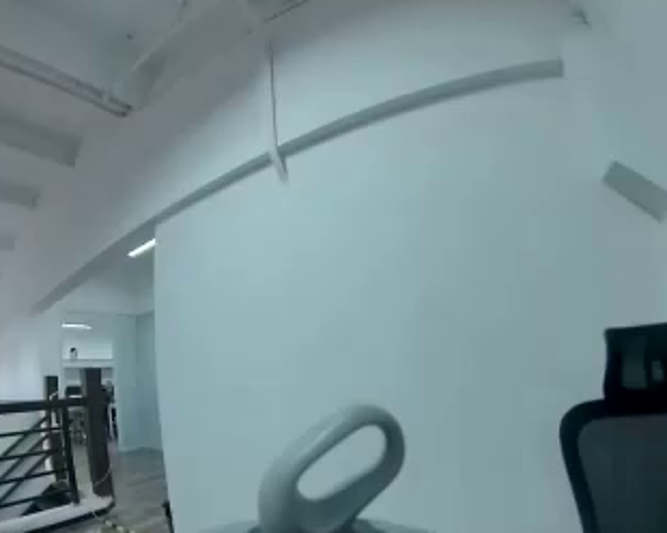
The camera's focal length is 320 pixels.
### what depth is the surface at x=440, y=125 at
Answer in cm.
About 128.0 centimetres.

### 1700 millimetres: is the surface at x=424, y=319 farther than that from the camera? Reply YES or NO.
NO.

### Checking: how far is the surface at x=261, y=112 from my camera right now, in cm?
About 168.1 centimetres.

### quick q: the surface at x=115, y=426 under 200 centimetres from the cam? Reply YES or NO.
NO.

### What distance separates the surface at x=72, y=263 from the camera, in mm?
About 2531 millimetres.

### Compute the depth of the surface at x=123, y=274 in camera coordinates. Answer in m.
About 4.576 metres.

